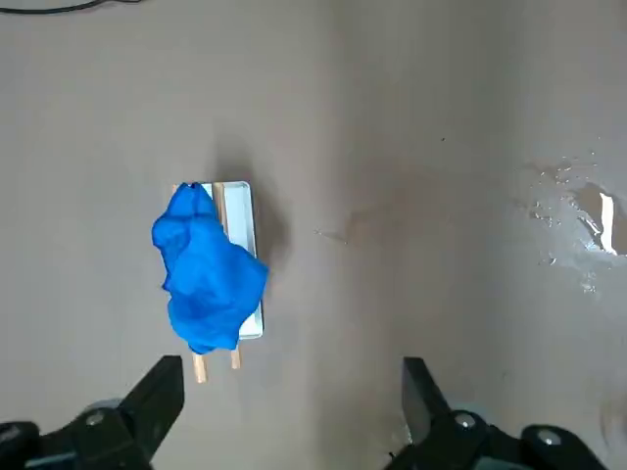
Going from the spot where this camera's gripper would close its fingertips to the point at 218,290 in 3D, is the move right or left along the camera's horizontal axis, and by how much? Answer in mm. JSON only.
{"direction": "left", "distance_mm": 100}

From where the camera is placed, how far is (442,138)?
56.3cm

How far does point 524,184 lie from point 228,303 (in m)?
0.47

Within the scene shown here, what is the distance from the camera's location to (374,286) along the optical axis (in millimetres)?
593

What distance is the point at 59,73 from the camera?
526mm

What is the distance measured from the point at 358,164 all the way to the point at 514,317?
0.35 m

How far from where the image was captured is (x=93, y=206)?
1.824 feet

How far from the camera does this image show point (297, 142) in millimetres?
555

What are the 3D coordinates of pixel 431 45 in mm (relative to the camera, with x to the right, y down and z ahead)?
(167, -280, 542)

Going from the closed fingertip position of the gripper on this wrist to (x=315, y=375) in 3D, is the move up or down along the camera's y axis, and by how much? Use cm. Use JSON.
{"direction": "down", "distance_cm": 16.7}

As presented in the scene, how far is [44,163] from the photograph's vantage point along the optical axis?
1.783 ft

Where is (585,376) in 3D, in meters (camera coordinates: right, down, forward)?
(0.454, 0.229, 0.632)

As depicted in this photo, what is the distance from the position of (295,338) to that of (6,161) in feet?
1.63

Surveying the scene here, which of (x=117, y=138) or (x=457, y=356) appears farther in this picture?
(x=457, y=356)

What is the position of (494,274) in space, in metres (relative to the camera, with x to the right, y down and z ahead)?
(0.283, 0.054, 0.599)

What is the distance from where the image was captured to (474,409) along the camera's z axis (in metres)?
0.63

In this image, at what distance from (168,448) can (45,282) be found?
0.33 m

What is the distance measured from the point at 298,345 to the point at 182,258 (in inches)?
10.37

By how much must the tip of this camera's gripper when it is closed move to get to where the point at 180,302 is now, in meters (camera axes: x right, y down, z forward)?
(-0.147, 0.021, 0.283)

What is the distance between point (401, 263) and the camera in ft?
1.93

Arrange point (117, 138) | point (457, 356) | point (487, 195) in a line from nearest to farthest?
1. point (117, 138)
2. point (487, 195)
3. point (457, 356)

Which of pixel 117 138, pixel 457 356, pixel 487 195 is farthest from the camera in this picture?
pixel 457 356

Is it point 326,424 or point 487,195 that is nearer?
point 487,195

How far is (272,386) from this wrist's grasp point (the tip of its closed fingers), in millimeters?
496

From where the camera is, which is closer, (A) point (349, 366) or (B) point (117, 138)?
(B) point (117, 138)

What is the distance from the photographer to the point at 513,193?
0.58m

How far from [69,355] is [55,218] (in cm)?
21.5
